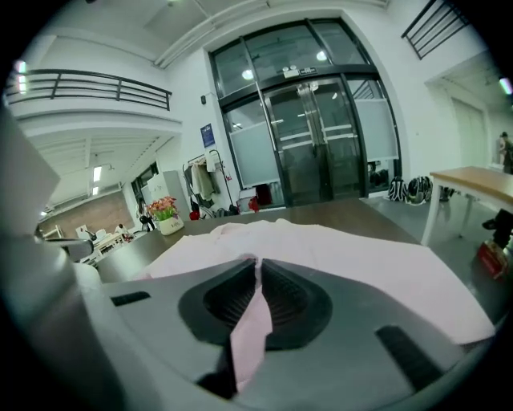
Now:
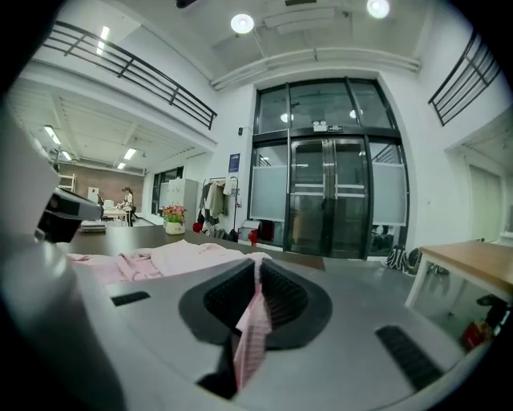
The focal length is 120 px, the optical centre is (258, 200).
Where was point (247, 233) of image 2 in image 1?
[246, 203]
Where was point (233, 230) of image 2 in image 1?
[232, 205]
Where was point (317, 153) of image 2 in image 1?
[295, 100]
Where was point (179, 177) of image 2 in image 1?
[156, 173]
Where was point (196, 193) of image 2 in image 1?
[180, 183]
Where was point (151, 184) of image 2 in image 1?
[131, 194]
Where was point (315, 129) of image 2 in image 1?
[286, 75]
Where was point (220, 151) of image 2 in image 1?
[187, 129]
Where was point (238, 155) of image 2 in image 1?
[209, 126]
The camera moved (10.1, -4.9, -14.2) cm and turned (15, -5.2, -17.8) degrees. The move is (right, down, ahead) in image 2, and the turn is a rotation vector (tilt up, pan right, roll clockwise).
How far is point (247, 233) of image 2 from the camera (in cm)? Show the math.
Same point in image 1: (246, 203)
Lens distortion: small
With the camera's turn undone = (246, 203) rotated by (-15, 5.2, 17.8) degrees = (251, 232)
Disparity in x = 251 - 247 = 4 px, too small to triangulate
Estimated depth ~ 226.9 cm
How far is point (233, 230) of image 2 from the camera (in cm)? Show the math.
Same point in image 1: (232, 205)
Lens distortion: small
With the camera's turn undone = (232, 205) rotated by (-15, 5.2, 17.8) degrees = (237, 230)
Disparity in x = 237 - 233 = 4 px, too small to triangulate
Estimated depth ~ 240.5 cm
